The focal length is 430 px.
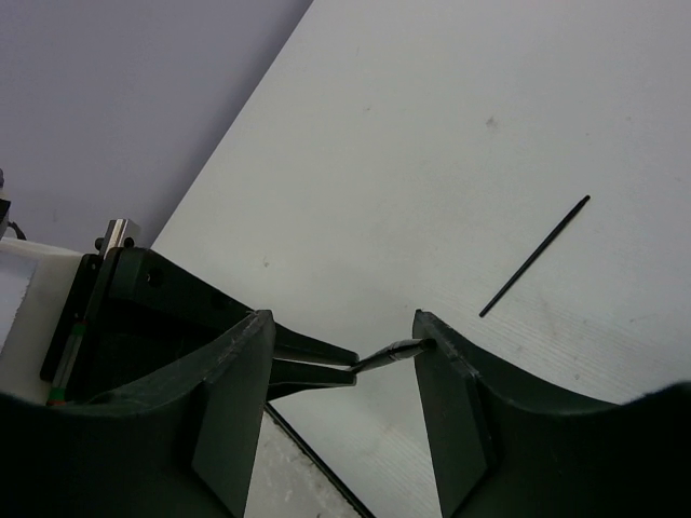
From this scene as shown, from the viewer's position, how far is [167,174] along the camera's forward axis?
792 mm

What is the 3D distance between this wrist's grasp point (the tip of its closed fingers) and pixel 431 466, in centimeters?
32.7

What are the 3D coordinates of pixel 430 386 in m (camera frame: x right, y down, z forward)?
(0.025, 0.037, 0.120)

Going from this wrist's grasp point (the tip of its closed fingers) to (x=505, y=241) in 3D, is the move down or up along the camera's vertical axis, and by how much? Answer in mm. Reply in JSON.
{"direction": "up", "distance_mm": 38}

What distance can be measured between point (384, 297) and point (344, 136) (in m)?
0.266

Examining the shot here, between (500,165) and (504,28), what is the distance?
211 mm

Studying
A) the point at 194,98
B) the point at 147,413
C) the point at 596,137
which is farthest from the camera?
the point at 194,98

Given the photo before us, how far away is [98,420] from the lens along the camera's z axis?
0.046 m

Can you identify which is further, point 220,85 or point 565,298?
point 220,85

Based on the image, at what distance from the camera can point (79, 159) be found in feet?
2.235

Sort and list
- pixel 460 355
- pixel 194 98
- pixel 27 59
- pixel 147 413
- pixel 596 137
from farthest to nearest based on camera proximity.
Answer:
pixel 194 98, pixel 27 59, pixel 596 137, pixel 460 355, pixel 147 413

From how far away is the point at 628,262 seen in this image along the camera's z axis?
1.262 ft

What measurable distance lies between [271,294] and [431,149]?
288 mm

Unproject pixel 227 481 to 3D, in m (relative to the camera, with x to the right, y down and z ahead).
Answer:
(-0.025, 0.050, 0.094)

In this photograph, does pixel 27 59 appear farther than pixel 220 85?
No

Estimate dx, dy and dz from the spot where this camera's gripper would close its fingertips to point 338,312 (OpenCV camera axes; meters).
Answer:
(-0.004, 0.047, 0.376)

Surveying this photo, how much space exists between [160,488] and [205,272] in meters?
0.646

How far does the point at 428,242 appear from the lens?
497 millimetres

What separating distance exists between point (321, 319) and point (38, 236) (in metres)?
0.509

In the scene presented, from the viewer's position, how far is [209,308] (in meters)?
0.186

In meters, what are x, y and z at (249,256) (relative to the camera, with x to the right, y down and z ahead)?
(-0.138, -0.002, 0.642)

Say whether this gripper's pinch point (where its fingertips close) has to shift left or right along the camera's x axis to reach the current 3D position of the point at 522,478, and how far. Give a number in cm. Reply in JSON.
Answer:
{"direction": "right", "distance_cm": 2.5}

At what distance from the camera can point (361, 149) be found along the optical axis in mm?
605

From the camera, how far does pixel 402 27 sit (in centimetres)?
65.5

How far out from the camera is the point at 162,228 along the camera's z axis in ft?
2.721

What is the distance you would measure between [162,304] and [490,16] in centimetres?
60.0
